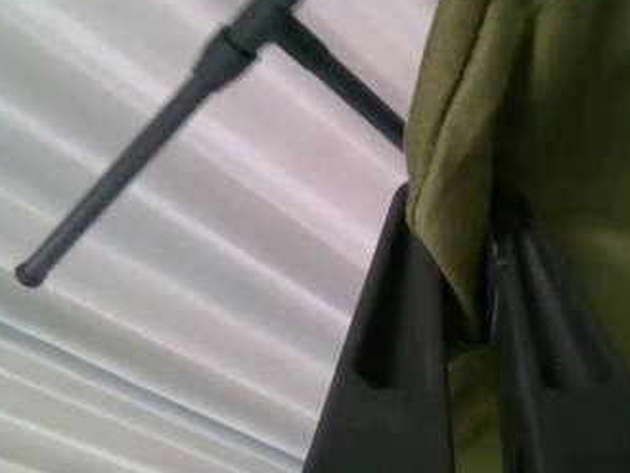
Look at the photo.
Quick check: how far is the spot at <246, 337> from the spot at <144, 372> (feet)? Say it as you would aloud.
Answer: One foot.
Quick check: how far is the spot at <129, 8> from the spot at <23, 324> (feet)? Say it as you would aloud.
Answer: Three feet.
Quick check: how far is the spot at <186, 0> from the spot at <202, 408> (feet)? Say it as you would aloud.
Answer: Four feet.
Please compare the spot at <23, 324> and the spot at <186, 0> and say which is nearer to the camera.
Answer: The spot at <186, 0>.
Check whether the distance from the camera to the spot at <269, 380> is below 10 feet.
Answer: Yes.
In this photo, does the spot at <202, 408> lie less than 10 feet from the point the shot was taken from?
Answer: Yes.
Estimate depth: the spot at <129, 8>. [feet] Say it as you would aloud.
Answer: Four feet.
